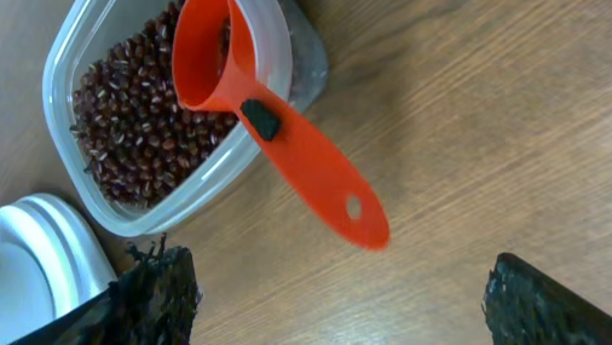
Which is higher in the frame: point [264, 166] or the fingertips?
point [264, 166]
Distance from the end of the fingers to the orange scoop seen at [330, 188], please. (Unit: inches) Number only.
1.2
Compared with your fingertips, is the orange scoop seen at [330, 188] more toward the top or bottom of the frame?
top
